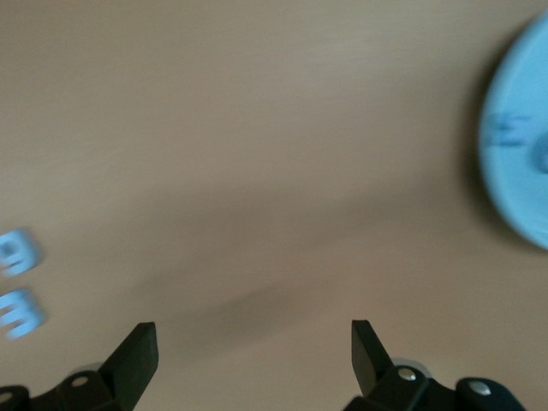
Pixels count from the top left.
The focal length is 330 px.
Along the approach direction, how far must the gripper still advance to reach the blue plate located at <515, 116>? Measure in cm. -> 9.4 centimeters
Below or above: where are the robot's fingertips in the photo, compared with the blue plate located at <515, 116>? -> below
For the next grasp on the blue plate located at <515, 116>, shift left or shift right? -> right
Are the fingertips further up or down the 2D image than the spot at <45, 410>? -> up
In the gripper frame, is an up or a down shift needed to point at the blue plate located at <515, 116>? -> up
